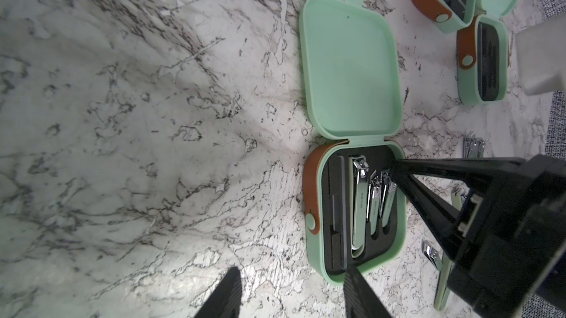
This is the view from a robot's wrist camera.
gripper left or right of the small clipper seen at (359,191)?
left
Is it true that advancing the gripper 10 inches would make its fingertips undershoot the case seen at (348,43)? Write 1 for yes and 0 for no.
0
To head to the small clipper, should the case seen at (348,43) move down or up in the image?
down
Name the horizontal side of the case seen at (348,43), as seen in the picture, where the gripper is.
left
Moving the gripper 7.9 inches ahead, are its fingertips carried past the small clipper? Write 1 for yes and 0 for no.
1
